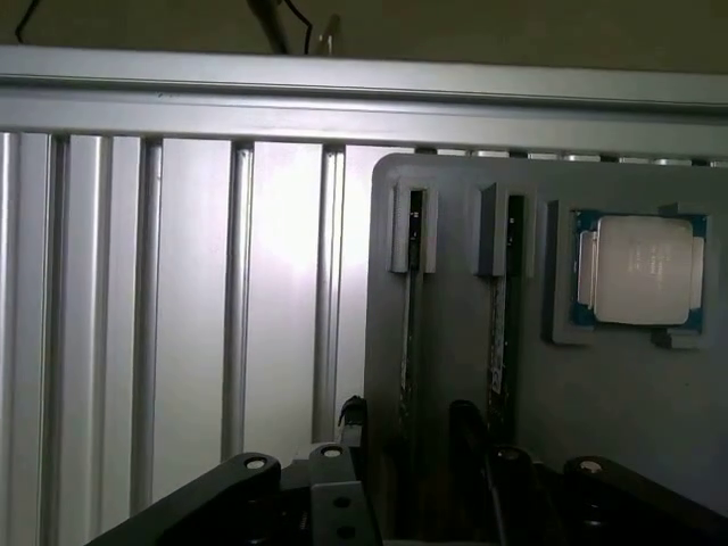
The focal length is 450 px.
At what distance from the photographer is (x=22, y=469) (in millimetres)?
193

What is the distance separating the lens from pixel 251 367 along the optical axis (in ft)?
0.64

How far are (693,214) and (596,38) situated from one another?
42.97 inches

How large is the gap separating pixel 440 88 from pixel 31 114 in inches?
6.95

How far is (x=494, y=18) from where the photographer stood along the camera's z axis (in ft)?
3.37

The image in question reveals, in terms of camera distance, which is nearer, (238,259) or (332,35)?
(238,259)

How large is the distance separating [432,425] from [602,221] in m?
0.10

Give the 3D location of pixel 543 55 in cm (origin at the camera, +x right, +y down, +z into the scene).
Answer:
(41.8, -51.8, 103.0)

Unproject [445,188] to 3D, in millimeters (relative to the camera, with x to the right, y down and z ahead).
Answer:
(34, -37, 183)

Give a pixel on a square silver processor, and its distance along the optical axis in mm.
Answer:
(640,269), 171 mm

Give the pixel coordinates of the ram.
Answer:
(410,330)

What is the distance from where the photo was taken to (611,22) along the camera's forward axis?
1.03 metres

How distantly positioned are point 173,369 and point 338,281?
0.08 meters

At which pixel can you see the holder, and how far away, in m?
(592,432), 0.185 m

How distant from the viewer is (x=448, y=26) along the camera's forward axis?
3.367 feet

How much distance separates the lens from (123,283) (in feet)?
0.63

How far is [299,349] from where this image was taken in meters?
0.19

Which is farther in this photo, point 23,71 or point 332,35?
point 332,35

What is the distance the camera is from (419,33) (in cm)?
102.5
